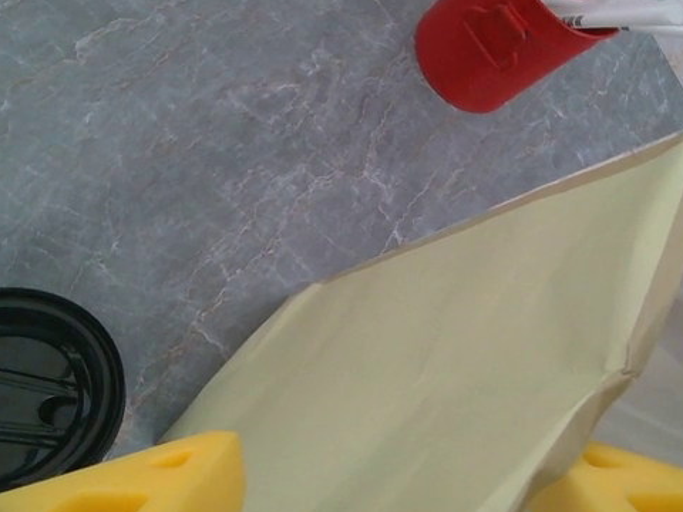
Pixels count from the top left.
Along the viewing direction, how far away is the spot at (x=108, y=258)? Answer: 30.6 centimetres
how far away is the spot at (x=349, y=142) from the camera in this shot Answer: 37.2 centimetres
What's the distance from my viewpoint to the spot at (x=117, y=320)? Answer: 30.2 centimetres
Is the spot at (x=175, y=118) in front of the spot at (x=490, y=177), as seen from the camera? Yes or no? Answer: yes
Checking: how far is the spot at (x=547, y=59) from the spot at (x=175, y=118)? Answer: 22.7 centimetres
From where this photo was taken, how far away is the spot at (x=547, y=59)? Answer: 33.4 centimetres
